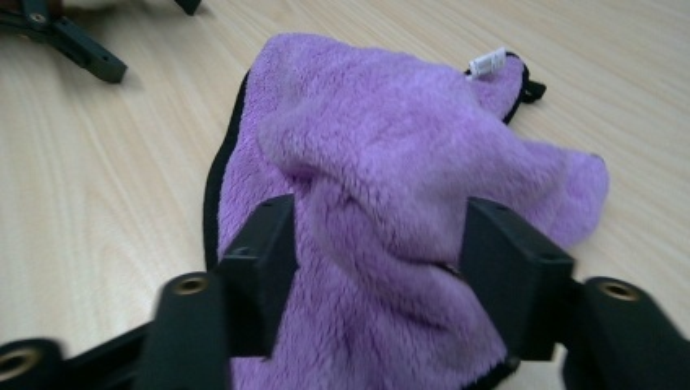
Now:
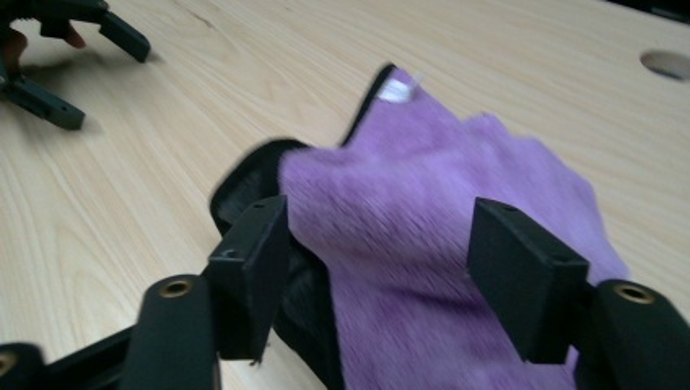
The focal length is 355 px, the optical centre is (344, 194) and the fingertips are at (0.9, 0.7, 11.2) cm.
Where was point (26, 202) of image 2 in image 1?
[58, 159]
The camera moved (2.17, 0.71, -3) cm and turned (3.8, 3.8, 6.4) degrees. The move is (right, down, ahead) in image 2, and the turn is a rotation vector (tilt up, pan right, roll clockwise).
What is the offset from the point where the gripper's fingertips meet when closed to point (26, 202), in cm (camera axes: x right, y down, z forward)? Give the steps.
Match in image 1: (58, 159)
Lens distortion: small
With the camera's turn undone = (58, 159) rotated by (-3.8, -3.8, -6.4) degrees = (16, 216)
Parallax in y = 216 - 202 = 14 px
Pixels from centre = 216 - 194 = 22 px
Depth = (focal length * move down - pixels from centre * move ahead) / parallax = (355 * 0.71 - 22 * (-3)) / 14 = (252.05 - (-66)) / 14 = 318.05 / 14 = 22.7 cm
Right of the camera: about -20.5 cm
Down from the camera: about 0.5 cm
From the fingertips = (right, down, depth) - fingertips = (-20.5, 0.5, 22.7) - (0.9, 0.7, 11.2) = (-21.4, -0.2, 11.5) cm
Would the fingertips close on that exact spot? no
